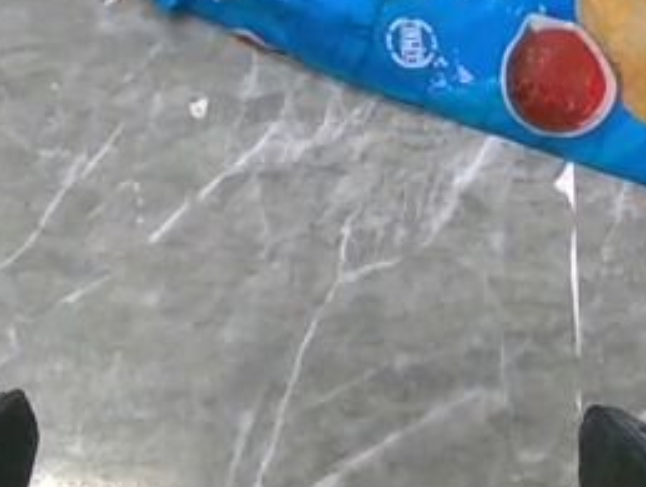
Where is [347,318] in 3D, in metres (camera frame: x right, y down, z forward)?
(0.011, 0.033, 0.425)

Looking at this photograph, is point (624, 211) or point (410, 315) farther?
point (624, 211)

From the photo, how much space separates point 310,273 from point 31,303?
11.9 centimetres

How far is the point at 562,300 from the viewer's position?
44.4 cm

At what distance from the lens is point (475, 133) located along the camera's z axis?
469mm

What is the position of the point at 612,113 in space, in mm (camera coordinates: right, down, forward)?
(136, -60, 460)

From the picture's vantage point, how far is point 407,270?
438 mm

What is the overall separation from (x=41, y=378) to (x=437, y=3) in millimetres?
240

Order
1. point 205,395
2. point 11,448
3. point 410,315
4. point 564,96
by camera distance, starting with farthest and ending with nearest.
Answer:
point 564,96 > point 410,315 > point 205,395 > point 11,448

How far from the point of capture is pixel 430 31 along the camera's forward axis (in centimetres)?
45.1

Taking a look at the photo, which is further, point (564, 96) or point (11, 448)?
point (564, 96)

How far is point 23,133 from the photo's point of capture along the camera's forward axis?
433 mm

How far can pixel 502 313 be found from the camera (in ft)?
1.435

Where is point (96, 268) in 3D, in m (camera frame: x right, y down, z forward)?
(-0.096, 0.011, 0.415)

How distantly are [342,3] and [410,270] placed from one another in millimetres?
122

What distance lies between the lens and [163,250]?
1.387ft

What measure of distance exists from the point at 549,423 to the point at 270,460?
0.407 feet

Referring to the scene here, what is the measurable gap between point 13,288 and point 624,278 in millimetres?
273

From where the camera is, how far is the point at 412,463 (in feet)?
1.332

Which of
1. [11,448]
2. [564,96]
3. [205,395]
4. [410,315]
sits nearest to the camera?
[11,448]

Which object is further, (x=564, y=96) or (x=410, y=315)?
(x=564, y=96)

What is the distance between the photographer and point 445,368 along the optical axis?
42.4cm

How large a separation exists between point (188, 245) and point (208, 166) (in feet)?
0.129
